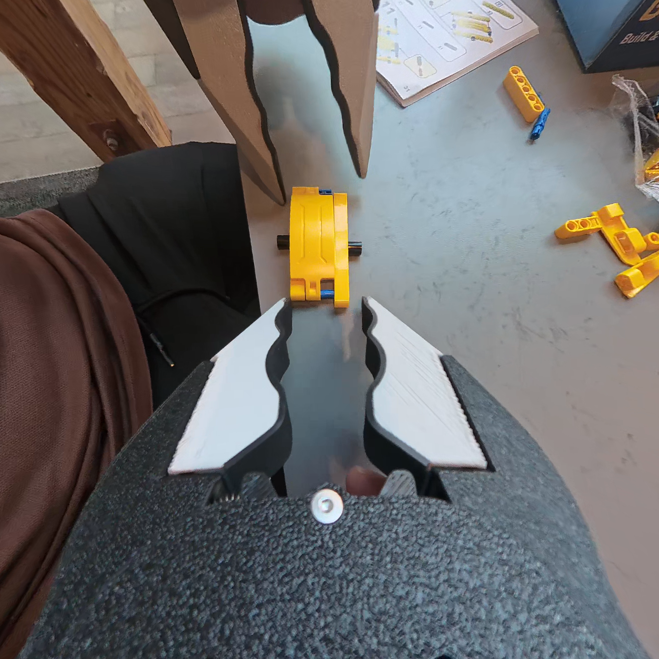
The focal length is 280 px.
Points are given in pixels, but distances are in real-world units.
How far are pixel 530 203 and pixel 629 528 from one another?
179 mm

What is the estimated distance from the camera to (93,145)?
0.812 meters

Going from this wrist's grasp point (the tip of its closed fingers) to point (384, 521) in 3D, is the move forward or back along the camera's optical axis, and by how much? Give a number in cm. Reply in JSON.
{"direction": "back", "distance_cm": 10.3}

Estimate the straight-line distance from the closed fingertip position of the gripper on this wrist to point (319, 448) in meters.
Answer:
0.075

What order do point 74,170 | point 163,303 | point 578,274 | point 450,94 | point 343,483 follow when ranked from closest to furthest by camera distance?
point 343,483
point 578,274
point 450,94
point 163,303
point 74,170

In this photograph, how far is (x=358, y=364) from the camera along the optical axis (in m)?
0.149

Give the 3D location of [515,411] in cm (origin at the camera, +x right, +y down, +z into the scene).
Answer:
(9.7, 4.3, 14.4)

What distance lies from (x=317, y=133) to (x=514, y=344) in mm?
179

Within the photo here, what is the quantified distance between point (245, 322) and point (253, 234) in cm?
11.8

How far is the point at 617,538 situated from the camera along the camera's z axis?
0.131m

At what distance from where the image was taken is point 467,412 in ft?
0.248

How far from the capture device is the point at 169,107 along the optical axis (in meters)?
1.032

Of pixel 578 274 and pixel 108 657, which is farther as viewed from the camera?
pixel 578 274

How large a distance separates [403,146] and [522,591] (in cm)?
21.3

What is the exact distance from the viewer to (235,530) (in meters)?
0.048

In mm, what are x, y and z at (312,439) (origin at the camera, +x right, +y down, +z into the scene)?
(-9, 56, 141)

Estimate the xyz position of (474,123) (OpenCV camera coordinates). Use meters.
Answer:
(0.097, -0.138, 0.186)

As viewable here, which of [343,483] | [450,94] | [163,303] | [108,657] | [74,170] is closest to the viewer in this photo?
[108,657]

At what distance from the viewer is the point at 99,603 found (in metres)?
0.041

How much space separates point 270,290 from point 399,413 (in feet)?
0.356

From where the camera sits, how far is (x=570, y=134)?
18.4 centimetres

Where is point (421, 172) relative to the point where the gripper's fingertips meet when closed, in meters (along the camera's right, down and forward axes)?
(0.059, -0.087, 0.024)

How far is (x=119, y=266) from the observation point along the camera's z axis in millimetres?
257

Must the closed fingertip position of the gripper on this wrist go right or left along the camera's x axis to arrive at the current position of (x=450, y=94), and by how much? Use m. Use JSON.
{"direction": "right", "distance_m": 0.084}

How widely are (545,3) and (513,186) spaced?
16.9cm

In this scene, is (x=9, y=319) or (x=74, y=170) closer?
(x=9, y=319)
